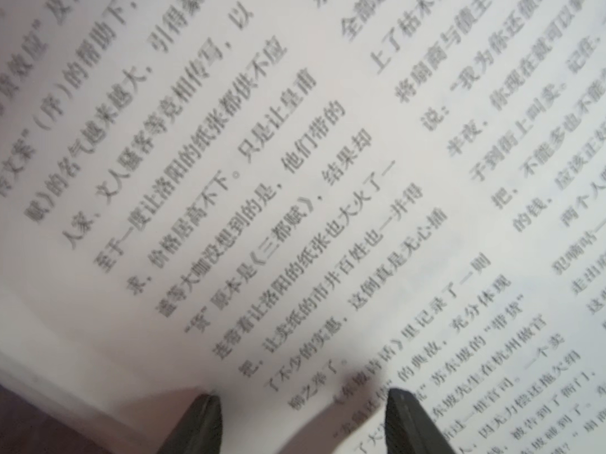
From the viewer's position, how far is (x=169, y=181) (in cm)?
7.9

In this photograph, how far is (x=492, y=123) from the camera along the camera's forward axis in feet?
0.265

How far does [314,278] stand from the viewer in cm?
9.1

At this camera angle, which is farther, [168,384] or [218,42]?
[168,384]

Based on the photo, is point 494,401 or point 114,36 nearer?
point 114,36

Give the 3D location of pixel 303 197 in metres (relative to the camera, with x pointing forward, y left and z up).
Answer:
(0.083, 0.000, 0.006)

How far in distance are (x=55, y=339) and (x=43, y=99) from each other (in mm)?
51

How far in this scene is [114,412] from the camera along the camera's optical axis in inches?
3.80

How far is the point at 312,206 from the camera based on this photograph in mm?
83

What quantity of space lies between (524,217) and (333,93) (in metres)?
0.054

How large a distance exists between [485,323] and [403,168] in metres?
0.047

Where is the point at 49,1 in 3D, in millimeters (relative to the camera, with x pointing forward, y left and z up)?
(65, 46, 38)

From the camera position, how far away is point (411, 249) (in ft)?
0.295

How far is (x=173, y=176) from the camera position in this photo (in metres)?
0.079

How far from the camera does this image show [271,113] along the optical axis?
0.075 m

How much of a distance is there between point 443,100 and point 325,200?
0.032 meters

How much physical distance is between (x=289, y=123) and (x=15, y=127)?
0.178 feet

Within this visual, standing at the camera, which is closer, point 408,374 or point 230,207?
point 230,207

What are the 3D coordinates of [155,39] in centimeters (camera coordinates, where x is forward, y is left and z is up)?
(6.9, 2.8, 3.3)

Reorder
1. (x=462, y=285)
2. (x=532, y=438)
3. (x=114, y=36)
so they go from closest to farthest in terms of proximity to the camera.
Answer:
1. (x=114, y=36)
2. (x=462, y=285)
3. (x=532, y=438)

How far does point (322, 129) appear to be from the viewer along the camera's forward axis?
0.254 ft

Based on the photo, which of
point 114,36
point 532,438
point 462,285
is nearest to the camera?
point 114,36
